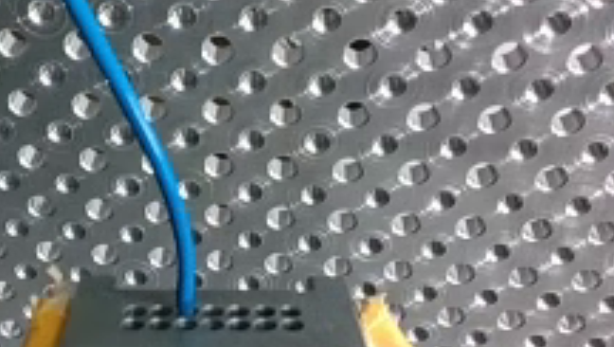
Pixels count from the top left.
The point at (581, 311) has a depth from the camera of 0.301 m.
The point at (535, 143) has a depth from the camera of 0.262 m.
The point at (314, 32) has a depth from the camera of 0.241 m.
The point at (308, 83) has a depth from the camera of 0.250 m.
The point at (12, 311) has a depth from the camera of 0.305 m.
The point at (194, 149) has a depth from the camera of 0.263 m.
